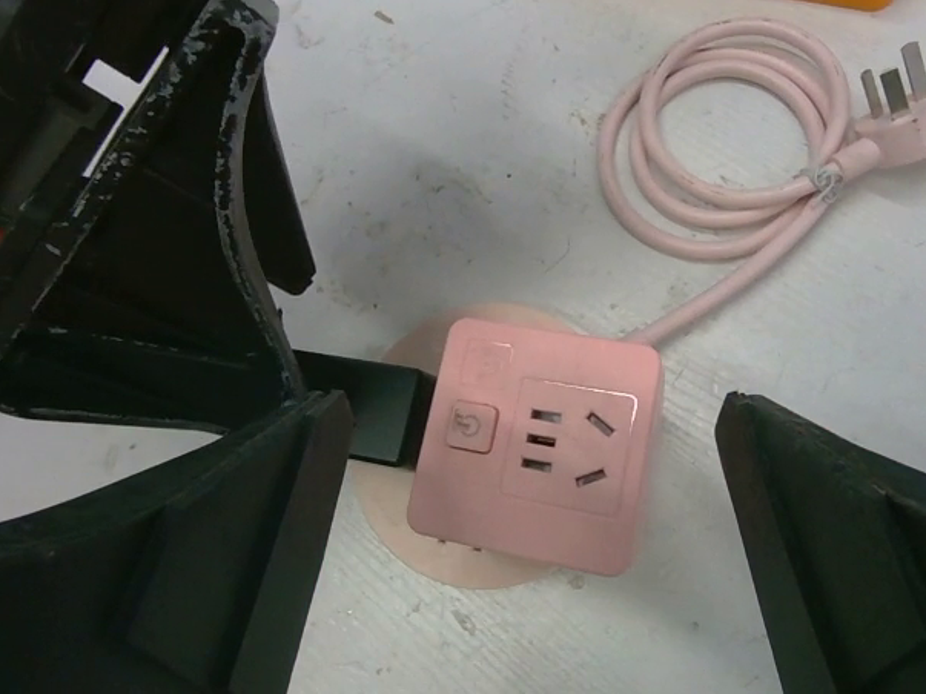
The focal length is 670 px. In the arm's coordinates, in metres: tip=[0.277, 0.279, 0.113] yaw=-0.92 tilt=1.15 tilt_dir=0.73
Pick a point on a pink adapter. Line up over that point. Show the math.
Pink adapter: at (547, 401)
Where the gripper would land: (550, 420)
Gap right in the picture ~ -0.001 m
Gap up in the picture ~ 0.004 m
Picture right, in the arm's axes = (cos(yaw), sin(yaw)) = (cos(-0.92), sin(-0.92)) = (0.606, -0.796)
Picture up, in the arm's axes = (-sin(yaw), cos(yaw)) = (0.796, 0.606)
Move = gap right * picture right + gap up * picture up = -0.001 * (0.606, -0.796) + 0.004 * (0.796, 0.606) = (0.003, 0.003) m
New position = tip + move = (0.277, 0.279) + (0.003, 0.003) = (0.280, 0.282) m
Distance to move = sqrt(0.003**2 + 0.003**2) = 0.004 m
Lined up already (within 0.02 m)? 0.004 < 0.02, so yes
